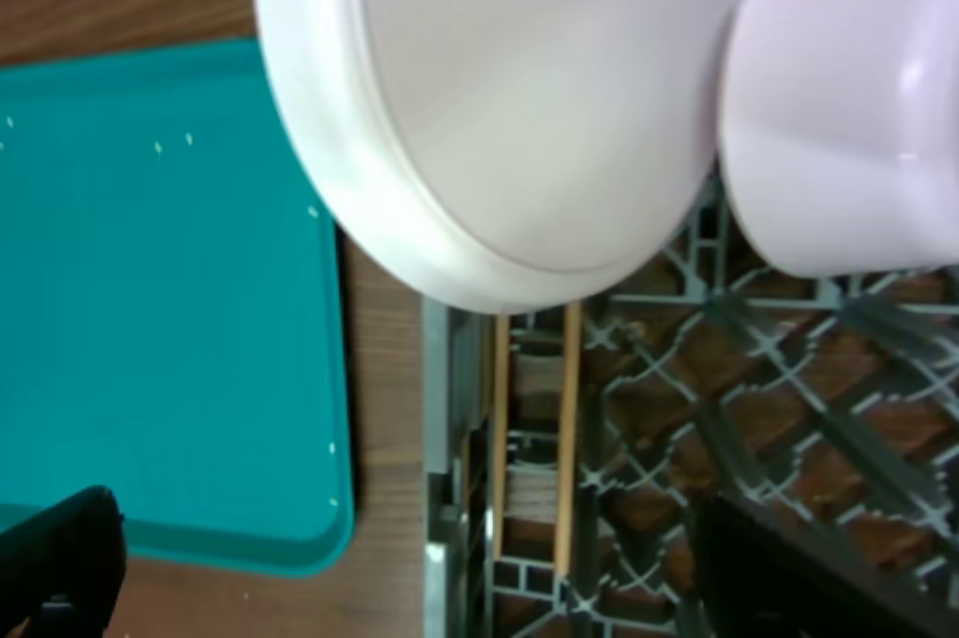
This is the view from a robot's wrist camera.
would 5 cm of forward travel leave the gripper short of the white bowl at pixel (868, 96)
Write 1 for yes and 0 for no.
1
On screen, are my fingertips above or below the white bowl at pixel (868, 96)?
below
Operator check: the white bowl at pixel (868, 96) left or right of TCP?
right
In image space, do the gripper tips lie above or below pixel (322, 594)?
above
